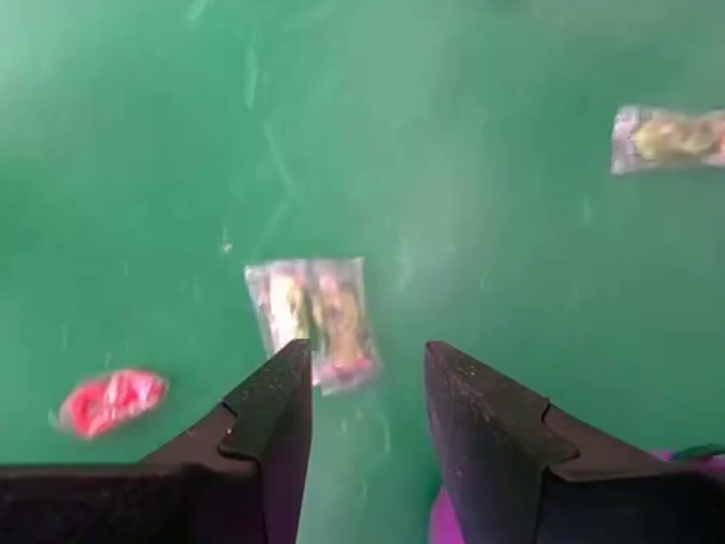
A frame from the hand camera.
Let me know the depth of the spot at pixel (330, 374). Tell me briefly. It's 27.9 centimetres away.
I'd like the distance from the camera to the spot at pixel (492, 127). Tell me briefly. 29.8 centimetres, roughly.
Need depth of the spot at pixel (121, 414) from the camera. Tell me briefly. I'd estimate 26.4 centimetres.
